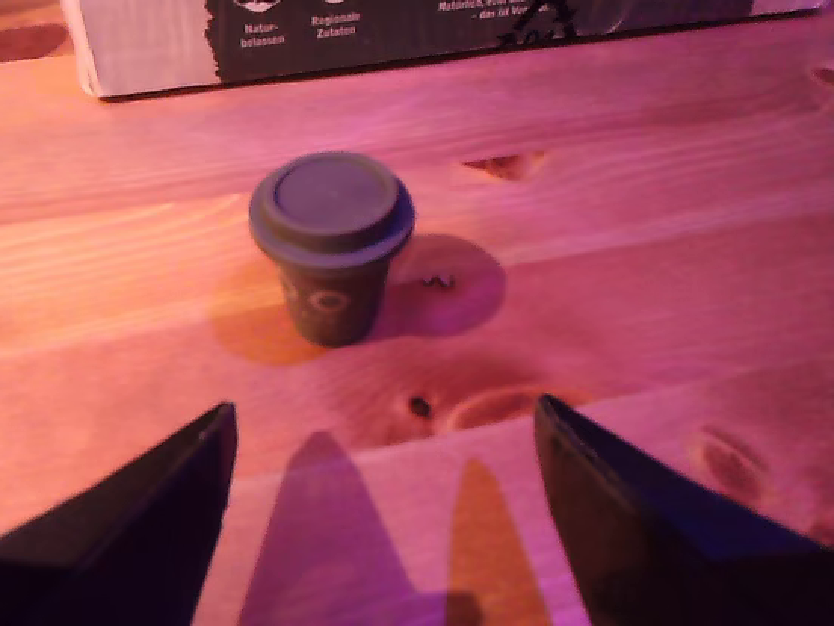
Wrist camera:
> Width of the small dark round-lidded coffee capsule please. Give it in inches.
1.2
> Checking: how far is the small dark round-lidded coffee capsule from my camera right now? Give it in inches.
5.6
